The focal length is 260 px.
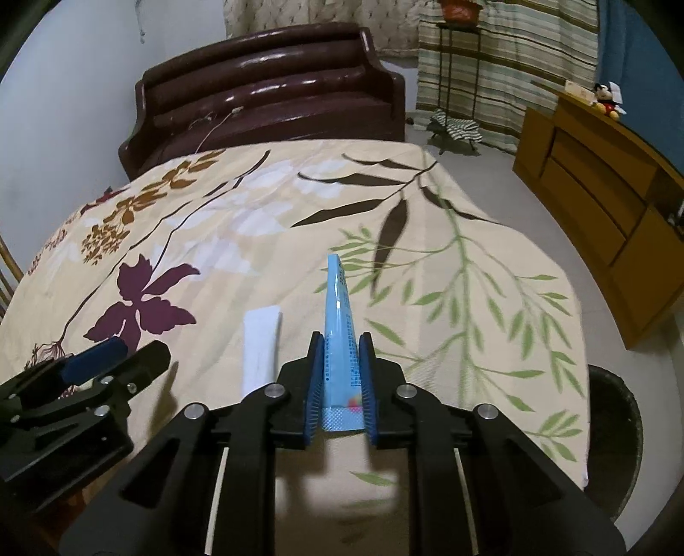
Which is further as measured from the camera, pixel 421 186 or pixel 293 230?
pixel 421 186

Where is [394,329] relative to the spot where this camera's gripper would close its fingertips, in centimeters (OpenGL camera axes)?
(2.8, 0.7, -1.2)

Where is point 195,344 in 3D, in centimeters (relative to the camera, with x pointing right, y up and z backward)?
(-9.0, -4.2, -14.0)

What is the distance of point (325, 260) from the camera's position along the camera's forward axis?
17.8 centimetres

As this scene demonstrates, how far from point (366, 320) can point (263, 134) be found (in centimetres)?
152.0

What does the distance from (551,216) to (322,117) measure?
144.6 cm

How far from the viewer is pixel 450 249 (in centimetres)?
17.8

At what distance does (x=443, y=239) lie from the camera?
18.6 centimetres

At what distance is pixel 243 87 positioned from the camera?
1.479 metres

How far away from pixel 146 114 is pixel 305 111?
1.243 m

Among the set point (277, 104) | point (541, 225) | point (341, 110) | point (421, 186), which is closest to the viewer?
point (421, 186)

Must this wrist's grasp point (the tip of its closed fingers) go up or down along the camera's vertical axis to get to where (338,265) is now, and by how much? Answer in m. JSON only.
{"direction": "up", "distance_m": 0.042}

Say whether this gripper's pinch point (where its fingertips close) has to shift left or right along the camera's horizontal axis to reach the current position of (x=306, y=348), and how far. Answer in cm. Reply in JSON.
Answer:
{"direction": "left", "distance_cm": 2.0}

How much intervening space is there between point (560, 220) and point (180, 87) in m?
2.634

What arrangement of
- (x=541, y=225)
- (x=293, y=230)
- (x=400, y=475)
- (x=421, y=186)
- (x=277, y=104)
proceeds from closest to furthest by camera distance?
(x=400, y=475) < (x=293, y=230) < (x=421, y=186) < (x=541, y=225) < (x=277, y=104)

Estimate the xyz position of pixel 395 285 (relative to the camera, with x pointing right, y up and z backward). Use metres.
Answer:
(0.033, -0.006, -0.161)

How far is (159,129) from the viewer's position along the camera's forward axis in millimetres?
1374

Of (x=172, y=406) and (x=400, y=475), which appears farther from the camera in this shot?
(x=172, y=406)

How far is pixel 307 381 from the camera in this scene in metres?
0.084

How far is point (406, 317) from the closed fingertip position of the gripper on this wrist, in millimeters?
41

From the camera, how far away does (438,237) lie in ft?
0.619

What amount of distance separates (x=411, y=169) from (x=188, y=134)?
1687mm

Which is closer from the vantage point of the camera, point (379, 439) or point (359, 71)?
point (379, 439)

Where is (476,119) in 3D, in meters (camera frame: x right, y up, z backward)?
(0.988, 1.151, -1.509)

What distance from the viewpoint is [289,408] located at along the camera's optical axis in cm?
7.1

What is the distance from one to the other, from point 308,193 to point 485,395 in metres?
0.233

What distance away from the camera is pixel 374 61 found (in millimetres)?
1454
